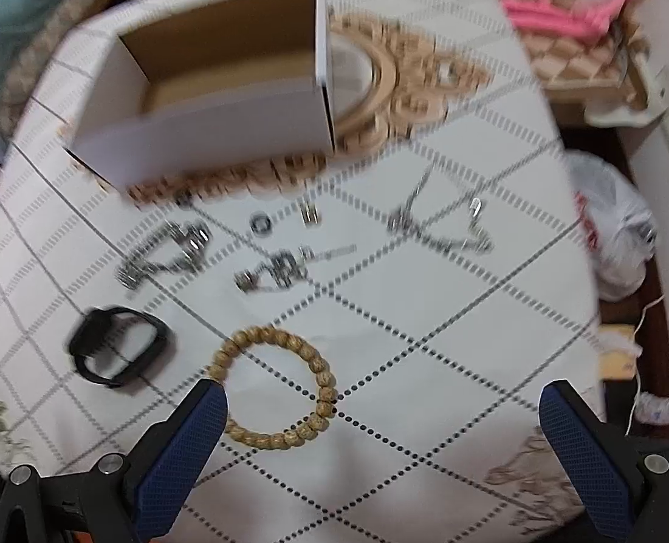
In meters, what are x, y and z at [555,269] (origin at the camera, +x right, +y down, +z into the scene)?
(0.140, -0.002, 0.209)

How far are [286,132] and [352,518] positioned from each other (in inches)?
9.30

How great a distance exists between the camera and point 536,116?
9.47 inches

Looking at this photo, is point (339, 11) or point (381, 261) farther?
point (339, 11)

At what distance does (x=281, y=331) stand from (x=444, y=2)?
334 mm

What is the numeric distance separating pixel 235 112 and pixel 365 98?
0.107m

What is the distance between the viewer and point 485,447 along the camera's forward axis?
188mm

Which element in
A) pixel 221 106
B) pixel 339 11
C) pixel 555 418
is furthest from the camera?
pixel 339 11

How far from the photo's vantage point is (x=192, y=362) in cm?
22.0

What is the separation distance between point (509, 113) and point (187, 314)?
0.886ft

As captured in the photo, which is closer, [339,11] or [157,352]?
[157,352]

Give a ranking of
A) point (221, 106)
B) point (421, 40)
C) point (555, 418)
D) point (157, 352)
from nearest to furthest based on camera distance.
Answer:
1. point (555, 418)
2. point (221, 106)
3. point (157, 352)
4. point (421, 40)

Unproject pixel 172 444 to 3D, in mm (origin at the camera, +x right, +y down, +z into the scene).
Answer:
(-40, 41, 78)

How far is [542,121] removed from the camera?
239 millimetres

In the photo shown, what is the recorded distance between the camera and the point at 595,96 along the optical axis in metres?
0.493

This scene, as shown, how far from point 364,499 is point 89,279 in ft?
0.813

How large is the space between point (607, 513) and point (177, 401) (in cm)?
22.9

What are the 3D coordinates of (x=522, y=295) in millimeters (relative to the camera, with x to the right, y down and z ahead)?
(114, 15, 208)

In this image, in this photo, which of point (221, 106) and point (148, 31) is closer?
point (221, 106)

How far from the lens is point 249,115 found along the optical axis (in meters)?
0.201

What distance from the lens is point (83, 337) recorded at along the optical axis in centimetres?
20.7

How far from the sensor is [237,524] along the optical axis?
190 millimetres

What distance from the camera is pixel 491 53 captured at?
26.1 centimetres
